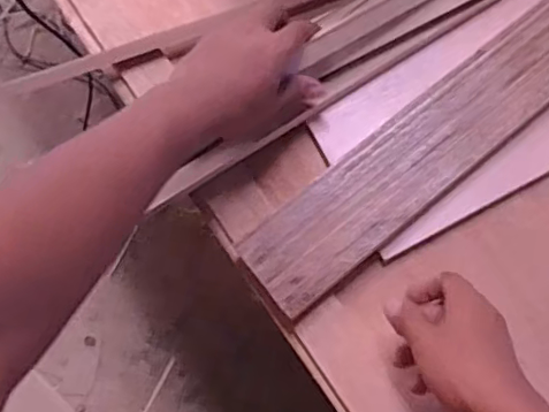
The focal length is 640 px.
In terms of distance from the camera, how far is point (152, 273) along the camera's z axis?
147.0 cm

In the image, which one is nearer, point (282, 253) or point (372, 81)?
point (282, 253)

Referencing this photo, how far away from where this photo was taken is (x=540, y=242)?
0.555m

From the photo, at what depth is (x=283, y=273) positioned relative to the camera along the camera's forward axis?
1.812 feet

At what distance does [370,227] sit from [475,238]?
0.103 metres

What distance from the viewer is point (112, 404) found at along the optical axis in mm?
1435

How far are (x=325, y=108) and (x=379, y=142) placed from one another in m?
0.069

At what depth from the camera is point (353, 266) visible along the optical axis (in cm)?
54.8

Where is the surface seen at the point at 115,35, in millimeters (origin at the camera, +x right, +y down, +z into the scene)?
(-155, -173, 665)

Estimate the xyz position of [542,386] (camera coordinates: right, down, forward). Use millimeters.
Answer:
(232, 155, 531)

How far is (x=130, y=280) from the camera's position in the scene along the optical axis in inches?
58.11

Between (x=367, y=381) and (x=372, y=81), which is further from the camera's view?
(x=372, y=81)

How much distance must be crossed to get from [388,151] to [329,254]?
10.8cm

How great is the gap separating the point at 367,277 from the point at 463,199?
11.3 cm

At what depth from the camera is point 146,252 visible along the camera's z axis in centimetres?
147.2

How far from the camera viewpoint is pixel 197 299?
145.2 cm

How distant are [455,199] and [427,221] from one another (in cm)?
3.4

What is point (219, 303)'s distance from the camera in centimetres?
143.4

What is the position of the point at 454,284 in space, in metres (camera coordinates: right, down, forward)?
(0.141, 0.061, 0.486)

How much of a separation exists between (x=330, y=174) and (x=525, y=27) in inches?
9.57
